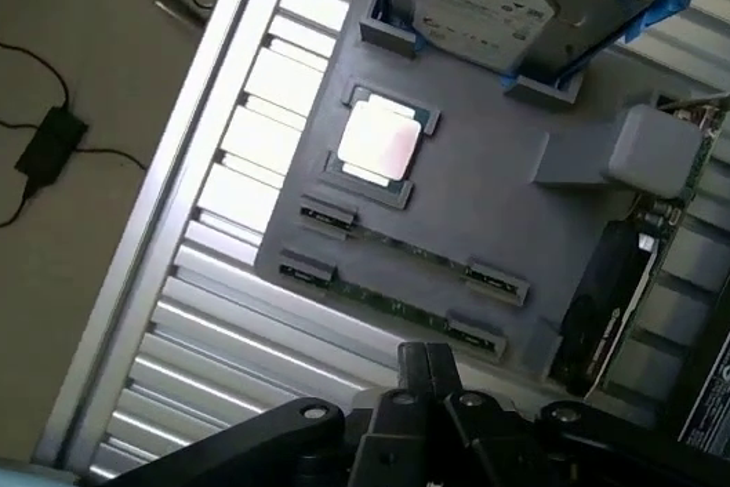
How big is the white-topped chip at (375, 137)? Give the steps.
Real span ≈ 4.3 cm
Edge pixels: (345, 127), (414, 151)
Apparent span = √((414 - 345)² + (151 - 127)²) = 73 px
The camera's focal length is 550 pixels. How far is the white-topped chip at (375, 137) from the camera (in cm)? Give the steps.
Distance from the camera = focal length · real span / apparent span = 550 · 4.3 / 73 = 32.4 cm
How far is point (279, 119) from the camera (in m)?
0.35
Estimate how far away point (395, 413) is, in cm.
10.4
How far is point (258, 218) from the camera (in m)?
0.35
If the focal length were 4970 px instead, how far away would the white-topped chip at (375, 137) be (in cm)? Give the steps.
Distance from the camera = focal length · real span / apparent span = 4970 · 4.3 / 73 = 292.8 cm
